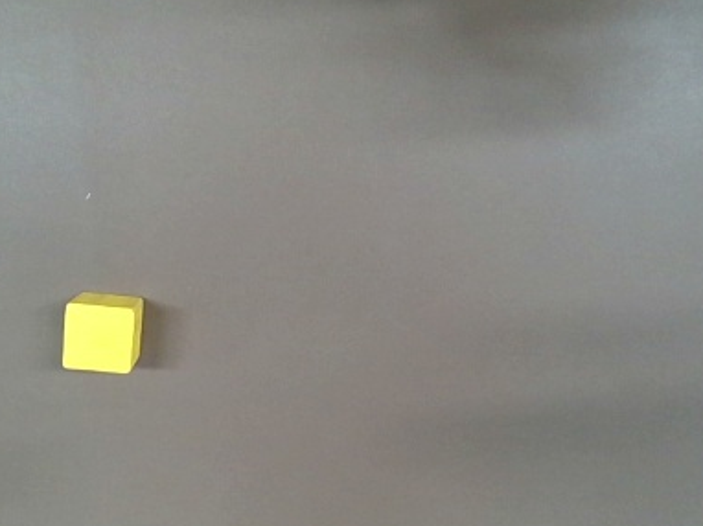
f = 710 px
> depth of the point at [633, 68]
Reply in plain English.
Relative to the camera, the point at [633, 68] sits at a depth of 22.4 in.
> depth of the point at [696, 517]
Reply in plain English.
Relative to the camera, the point at [696, 517] sits at a depth of 24.6 in.
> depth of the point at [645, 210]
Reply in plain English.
Relative to the camera, the point at [645, 210] sits at a depth of 23.0 in.
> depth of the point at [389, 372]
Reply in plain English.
Relative to the camera, the point at [389, 372] sits at a depth of 22.8 in.
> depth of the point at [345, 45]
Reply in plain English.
Relative to the camera, the point at [345, 45] sits at a depth of 21.4 in.
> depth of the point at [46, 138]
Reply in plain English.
Relative to the camera, the point at [46, 138] sits at a depth of 20.8 in.
